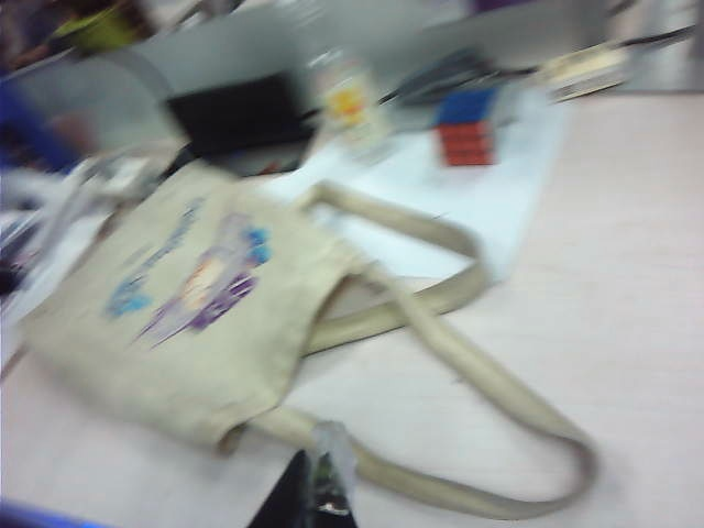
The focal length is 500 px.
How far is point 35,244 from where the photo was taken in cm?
70.3

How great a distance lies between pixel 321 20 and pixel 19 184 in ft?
1.950

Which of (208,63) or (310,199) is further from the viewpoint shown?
(208,63)

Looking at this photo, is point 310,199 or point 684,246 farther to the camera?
point 310,199

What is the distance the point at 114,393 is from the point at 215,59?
49.8cm

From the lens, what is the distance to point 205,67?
0.755 metres

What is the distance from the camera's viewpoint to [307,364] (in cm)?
44.3

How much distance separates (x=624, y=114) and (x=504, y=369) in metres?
0.318

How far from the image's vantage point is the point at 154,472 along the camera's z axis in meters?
0.422

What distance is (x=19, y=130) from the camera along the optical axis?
2.848 feet

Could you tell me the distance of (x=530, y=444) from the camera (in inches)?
13.12

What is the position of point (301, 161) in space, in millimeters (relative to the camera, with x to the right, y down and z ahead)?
(-77, -138, 679)

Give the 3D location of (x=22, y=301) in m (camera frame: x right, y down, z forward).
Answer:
(-0.427, 0.050, 0.639)

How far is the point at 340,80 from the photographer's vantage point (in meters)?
0.540

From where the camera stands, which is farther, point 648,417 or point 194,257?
point 194,257

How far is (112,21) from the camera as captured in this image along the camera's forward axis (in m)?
1.009

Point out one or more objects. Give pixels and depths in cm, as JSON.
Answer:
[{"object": "bag", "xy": [209, 297], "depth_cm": 51.8}]

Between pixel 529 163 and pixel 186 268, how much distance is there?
0.383m
